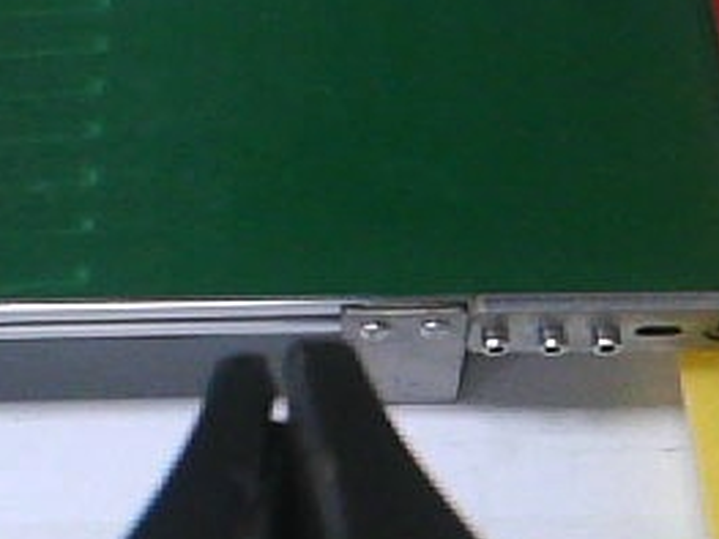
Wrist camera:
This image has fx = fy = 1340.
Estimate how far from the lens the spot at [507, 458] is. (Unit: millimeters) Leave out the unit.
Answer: 406
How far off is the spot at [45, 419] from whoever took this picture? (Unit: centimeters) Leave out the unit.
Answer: 41
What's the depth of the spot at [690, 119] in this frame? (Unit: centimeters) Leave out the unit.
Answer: 37
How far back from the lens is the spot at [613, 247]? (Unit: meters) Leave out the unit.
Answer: 0.36
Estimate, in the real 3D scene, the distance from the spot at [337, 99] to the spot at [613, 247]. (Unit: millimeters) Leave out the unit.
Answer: 85
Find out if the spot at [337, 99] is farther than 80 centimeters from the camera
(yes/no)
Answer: No
